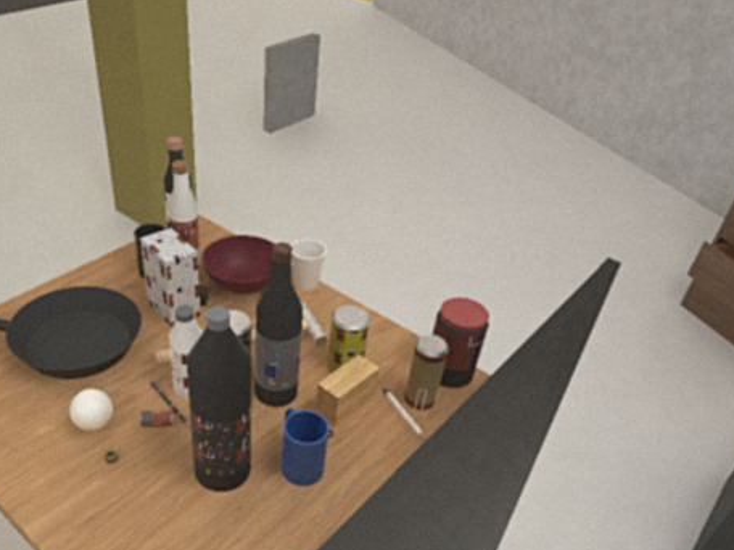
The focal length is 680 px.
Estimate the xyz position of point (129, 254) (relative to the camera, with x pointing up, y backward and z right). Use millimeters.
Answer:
(45, -1451, -523)

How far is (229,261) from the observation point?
56.71 inches

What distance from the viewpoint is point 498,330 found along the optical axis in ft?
8.397

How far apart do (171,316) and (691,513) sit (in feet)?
5.208

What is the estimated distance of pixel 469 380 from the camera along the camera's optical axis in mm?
1227

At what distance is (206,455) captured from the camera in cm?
93.6

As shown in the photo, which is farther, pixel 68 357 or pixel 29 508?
pixel 68 357

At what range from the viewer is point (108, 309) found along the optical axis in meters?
1.275

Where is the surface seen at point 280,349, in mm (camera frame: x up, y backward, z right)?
(-119, -1061, -137)

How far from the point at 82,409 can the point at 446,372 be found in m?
0.615

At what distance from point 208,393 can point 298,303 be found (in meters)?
0.240

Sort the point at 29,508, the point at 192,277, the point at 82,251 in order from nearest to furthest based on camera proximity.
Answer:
1. the point at 29,508
2. the point at 192,277
3. the point at 82,251

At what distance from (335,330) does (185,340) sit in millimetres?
257

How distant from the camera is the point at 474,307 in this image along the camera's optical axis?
1.187 meters

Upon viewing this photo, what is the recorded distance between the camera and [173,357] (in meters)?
1.085

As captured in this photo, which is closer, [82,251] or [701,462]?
[701,462]

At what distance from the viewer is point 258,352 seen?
42.68 inches

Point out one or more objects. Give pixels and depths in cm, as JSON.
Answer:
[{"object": "bottle", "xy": [184, 208], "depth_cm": 135.5}, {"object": "jar", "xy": [461, 338], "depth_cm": 115.4}, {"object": "can", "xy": [425, 372], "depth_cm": 111.7}]
